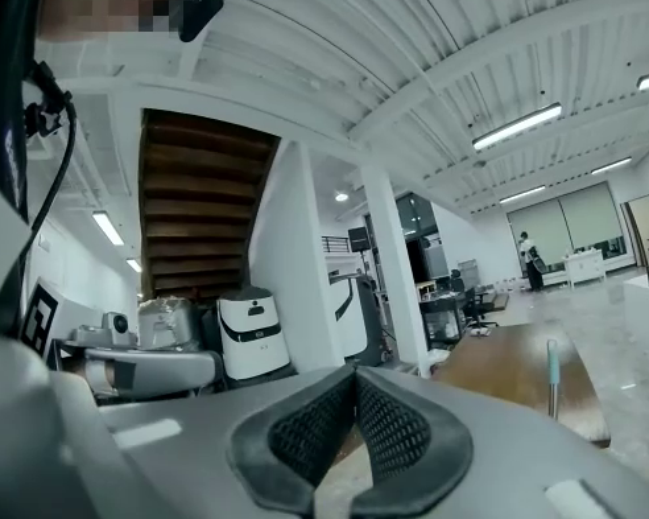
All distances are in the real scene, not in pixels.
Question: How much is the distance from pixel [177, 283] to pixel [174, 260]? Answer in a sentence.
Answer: Pixel [177, 283] and pixel [174, 260] sit about 0.32 metres from each other.

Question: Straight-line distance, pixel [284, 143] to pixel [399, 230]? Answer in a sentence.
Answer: The distance of pixel [284, 143] from pixel [399, 230] is about 1.61 metres.

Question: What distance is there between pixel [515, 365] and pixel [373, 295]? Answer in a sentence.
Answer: A string stretched from pixel [515, 365] to pixel [373, 295] would measure 1.73 metres.

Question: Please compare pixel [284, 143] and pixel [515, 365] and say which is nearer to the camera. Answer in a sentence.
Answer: Of pixel [515, 365] and pixel [284, 143], the one nearer the lens is pixel [515, 365].

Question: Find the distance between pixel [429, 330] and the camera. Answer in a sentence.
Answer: The camera sees pixel [429, 330] at a depth of 2.25 metres.

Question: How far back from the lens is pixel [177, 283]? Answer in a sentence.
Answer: The distance from the camera to pixel [177, 283] is 2.40 metres.

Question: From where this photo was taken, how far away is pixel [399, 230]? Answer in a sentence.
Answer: The distance from the camera to pixel [399, 230] is 2.04 metres.

